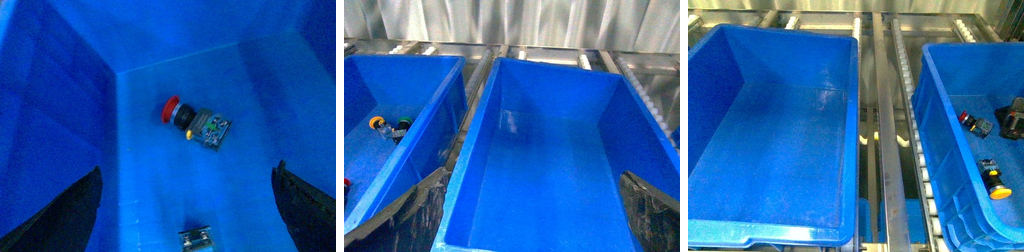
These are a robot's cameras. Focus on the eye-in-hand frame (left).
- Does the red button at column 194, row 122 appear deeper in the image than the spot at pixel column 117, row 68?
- No
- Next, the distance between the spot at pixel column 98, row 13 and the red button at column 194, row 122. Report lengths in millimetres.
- 184 mm
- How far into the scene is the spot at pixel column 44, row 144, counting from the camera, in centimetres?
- 19.4 cm
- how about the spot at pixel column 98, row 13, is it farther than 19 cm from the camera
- Yes
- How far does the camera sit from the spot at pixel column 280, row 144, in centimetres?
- 24.6 cm
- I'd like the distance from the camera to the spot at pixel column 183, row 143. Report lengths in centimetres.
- 27.1 cm
